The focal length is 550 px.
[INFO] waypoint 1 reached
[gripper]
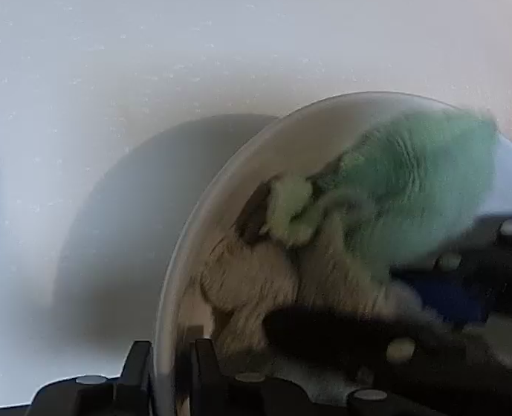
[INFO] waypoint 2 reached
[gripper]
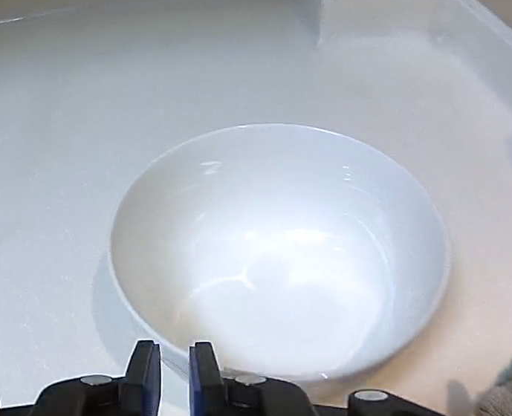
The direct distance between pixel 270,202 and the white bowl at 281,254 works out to 2.9 centimetres.
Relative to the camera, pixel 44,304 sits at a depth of 29.2 centimetres.
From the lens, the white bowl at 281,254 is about 30.7 centimetres away.
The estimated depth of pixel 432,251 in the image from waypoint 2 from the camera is 25.5 centimetres.
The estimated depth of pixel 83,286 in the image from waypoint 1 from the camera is 18.0 centimetres.
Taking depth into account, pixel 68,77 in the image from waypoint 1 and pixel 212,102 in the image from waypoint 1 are 5.8 centimetres apart.
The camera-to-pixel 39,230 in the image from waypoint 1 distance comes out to 18.0 centimetres.
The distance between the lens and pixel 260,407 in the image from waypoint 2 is 9.6 centimetres.
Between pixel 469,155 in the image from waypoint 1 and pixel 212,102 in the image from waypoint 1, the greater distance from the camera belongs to pixel 212,102 in the image from waypoint 1.
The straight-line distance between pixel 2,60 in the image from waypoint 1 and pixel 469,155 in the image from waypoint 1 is 17.3 centimetres.
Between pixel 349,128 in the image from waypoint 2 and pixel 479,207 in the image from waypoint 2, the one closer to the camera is pixel 479,207 in the image from waypoint 2.
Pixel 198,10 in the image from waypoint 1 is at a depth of 23.4 centimetres.
